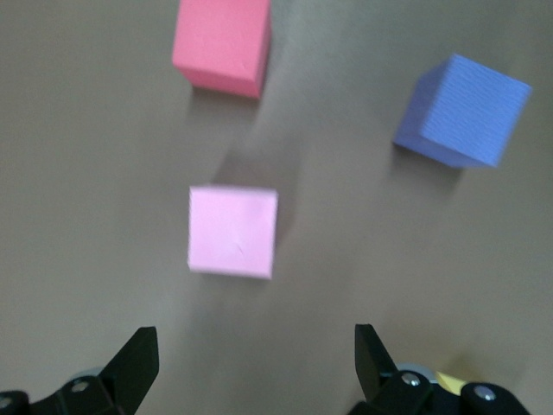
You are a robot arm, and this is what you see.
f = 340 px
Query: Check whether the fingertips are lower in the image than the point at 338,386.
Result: No
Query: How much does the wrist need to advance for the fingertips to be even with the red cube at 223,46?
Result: Around 8.6 cm
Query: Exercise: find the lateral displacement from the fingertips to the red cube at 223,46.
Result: Left 2.6 cm
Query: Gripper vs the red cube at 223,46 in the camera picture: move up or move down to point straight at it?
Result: Up
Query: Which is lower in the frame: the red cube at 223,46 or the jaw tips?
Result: The jaw tips
